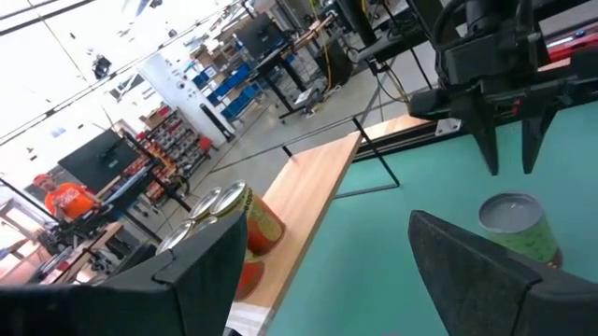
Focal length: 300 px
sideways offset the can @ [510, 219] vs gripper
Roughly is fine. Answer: 22 cm right
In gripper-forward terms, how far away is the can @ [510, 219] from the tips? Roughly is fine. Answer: 20 cm
